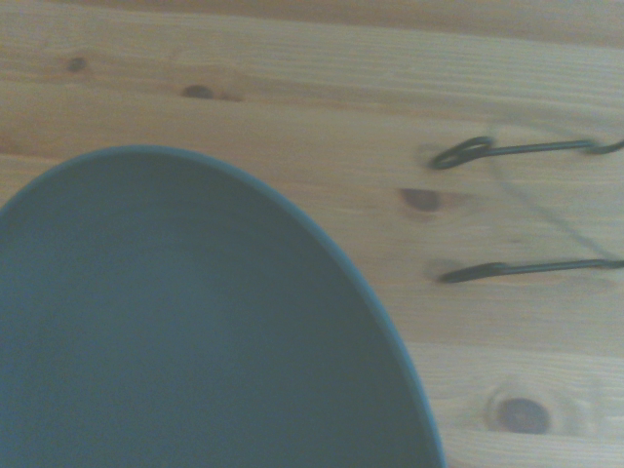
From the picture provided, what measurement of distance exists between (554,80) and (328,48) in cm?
14.5

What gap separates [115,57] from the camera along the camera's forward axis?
1.215ft

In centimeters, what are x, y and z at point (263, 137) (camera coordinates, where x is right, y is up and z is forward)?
(-2.8, 6.4, 36.3)

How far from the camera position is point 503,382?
1.081 ft

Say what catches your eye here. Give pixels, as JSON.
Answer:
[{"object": "plate", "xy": [186, 323]}, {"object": "thin black wire stand", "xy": [536, 149]}]

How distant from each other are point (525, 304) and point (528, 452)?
80 millimetres

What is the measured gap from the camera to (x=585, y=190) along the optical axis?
1.182 ft

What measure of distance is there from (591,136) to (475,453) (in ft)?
0.677

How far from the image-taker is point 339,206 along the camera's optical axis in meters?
0.360

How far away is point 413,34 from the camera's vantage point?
38.2 cm

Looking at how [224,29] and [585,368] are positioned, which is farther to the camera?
[224,29]

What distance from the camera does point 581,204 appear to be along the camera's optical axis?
14.10 inches

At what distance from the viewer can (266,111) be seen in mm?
367

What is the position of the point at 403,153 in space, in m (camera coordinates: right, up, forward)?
(0.058, 0.054, 0.364)

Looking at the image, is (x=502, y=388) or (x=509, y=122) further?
(x=509, y=122)

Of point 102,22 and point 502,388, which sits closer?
point 502,388

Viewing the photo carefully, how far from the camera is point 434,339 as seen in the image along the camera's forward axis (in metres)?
0.334

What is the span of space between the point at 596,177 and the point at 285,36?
0.212m
